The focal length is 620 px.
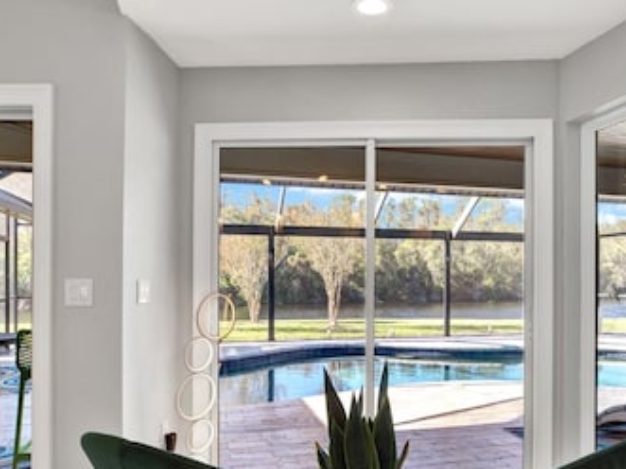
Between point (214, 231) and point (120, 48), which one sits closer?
point (120, 48)

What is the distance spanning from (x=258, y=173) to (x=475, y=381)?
1764mm

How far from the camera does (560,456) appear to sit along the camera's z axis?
3.26 meters

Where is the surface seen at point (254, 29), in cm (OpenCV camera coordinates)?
(-27, -99, 313)

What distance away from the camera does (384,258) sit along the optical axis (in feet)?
11.7

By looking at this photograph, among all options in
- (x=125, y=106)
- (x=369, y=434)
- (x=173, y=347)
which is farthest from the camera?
(x=173, y=347)

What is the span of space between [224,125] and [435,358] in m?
1.81

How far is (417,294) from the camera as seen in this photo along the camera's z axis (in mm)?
3534

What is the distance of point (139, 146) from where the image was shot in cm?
315

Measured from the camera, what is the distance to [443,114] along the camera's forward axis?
348 centimetres

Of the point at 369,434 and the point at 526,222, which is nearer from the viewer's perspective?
the point at 369,434

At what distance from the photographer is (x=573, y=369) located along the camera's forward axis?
326cm

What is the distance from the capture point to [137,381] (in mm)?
3057

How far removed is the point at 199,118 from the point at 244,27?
0.73 meters

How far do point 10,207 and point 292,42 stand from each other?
1618 millimetres

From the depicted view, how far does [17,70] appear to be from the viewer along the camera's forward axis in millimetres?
3109

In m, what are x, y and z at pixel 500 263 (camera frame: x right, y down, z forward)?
(1.08, 0.17, 3.49)

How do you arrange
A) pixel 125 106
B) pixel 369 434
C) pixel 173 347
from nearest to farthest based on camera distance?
1. pixel 369 434
2. pixel 125 106
3. pixel 173 347

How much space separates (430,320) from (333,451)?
2.07 m

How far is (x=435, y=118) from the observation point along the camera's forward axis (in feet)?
11.4

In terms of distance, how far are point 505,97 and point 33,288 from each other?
262 centimetres

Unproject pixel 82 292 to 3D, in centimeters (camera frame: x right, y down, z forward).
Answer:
(-106, 28, 296)
